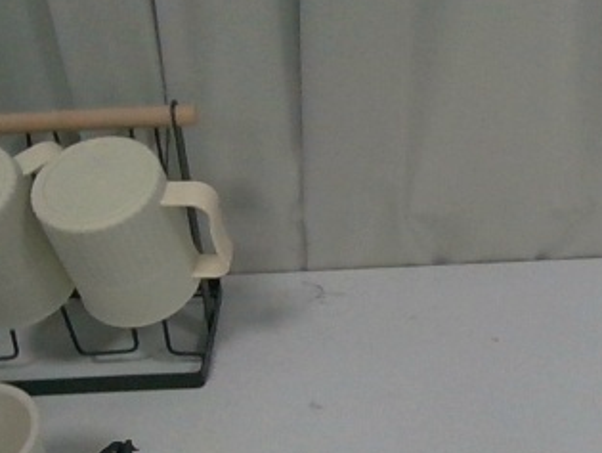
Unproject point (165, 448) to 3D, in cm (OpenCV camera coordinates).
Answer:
(-8.4, 13.8, 47.1)

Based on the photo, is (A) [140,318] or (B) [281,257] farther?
(B) [281,257]

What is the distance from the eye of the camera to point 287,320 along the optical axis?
586mm

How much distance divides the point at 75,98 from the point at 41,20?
0.055 m

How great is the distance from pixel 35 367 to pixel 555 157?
411mm

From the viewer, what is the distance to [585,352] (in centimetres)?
52.3

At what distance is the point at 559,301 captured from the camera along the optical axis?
1.916ft

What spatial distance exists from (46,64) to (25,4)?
41 millimetres

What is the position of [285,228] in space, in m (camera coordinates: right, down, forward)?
(-0.012, 0.002, 0.616)

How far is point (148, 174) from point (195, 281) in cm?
8.9

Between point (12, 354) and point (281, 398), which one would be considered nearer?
point (281, 398)

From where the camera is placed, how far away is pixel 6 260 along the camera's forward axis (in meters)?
0.455

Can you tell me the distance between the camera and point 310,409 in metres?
0.491

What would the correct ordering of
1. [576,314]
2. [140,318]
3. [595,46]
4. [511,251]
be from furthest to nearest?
[511,251], [576,314], [595,46], [140,318]

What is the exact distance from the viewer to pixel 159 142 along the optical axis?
503mm

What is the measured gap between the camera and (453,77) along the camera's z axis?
541mm

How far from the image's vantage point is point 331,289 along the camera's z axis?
0.621 metres

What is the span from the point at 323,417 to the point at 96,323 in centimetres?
18.5

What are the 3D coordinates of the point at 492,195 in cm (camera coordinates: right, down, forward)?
(15.2, -2.4, 59.8)

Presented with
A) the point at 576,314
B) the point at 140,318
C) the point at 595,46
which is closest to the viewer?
the point at 140,318

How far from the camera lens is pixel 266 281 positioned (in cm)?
63.7

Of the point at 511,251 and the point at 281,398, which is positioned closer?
the point at 281,398

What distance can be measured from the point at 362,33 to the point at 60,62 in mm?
210
